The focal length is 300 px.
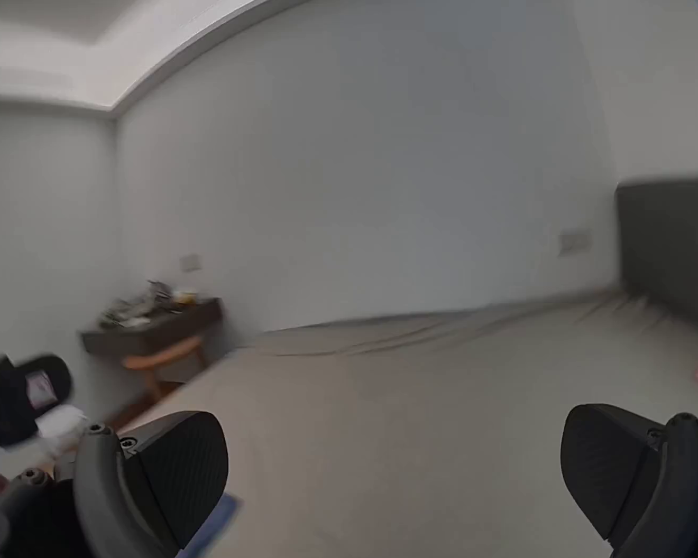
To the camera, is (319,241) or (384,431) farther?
(319,241)

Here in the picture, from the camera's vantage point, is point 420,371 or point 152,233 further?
point 152,233

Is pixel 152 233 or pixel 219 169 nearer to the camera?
pixel 219 169

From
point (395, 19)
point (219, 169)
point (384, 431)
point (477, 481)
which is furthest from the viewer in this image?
point (219, 169)

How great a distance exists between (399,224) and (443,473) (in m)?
1.099

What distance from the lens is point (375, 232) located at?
1.421m

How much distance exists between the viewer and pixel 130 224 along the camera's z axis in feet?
5.944

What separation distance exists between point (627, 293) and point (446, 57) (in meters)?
1.403

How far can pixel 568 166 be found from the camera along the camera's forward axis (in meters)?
1.117

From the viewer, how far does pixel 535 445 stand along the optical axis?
18.81 inches

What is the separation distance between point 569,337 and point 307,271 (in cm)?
122.1

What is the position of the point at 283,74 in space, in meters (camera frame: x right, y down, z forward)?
(-0.381, -1.073, 1.349)

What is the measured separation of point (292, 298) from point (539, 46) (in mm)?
1867

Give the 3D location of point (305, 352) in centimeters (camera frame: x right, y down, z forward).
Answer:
(-19.5, 32.5, 131.0)

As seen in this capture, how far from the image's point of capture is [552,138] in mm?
1106

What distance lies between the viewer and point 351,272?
1492 millimetres

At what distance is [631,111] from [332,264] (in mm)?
1554

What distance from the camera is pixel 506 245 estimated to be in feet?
4.210

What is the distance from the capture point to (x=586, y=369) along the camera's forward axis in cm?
63.1

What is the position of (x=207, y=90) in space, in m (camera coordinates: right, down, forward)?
(-0.895, -1.113, 1.471)

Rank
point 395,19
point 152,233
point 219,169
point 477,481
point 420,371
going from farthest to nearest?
point 152,233, point 219,169, point 395,19, point 420,371, point 477,481

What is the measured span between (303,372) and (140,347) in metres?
0.861

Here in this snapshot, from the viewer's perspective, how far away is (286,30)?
1285mm
